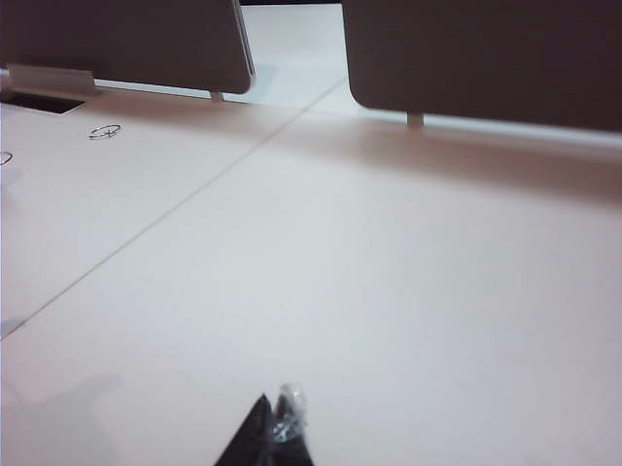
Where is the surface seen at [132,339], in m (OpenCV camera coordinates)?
(-0.166, 0.097, 0.400)

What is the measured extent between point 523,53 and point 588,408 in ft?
1.264

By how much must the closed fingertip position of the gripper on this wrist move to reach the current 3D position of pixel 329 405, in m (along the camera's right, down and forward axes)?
(0.019, 0.088, 0.224)

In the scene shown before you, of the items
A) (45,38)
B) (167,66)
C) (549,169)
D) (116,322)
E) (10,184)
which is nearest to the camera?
(116,322)

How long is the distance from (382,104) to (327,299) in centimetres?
35.6

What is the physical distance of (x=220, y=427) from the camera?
0.319 meters

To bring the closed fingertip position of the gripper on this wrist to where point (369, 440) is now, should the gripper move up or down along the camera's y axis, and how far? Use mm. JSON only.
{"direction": "down", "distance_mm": 102}

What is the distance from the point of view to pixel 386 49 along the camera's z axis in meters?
0.590

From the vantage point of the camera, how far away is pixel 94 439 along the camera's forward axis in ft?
1.070

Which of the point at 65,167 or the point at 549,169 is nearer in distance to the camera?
the point at 549,169

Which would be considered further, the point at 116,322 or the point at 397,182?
the point at 397,182

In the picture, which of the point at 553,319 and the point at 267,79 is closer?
the point at 553,319

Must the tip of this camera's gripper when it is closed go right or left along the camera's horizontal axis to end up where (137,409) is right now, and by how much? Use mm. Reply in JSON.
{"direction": "left", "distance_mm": 129}

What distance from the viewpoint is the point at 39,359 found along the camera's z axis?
397 mm

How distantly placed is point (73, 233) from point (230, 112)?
362 millimetres

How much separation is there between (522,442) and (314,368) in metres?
0.150

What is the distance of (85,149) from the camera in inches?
29.97

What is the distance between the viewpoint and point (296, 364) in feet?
1.155

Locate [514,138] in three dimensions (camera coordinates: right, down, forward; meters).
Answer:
(0.261, -0.123, 0.586)

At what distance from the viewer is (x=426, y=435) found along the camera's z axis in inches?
11.52

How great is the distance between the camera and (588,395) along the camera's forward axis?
0.977ft

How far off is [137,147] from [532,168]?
593 millimetres

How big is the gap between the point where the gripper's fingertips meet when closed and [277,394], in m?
0.254

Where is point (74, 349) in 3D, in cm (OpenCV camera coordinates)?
(-21.9, 10.6, 40.1)

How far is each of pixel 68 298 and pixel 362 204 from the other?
33.1cm

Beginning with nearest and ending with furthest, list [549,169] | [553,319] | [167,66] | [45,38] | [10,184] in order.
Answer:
1. [553,319]
2. [549,169]
3. [10,184]
4. [167,66]
5. [45,38]

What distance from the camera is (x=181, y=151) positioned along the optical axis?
0.697m
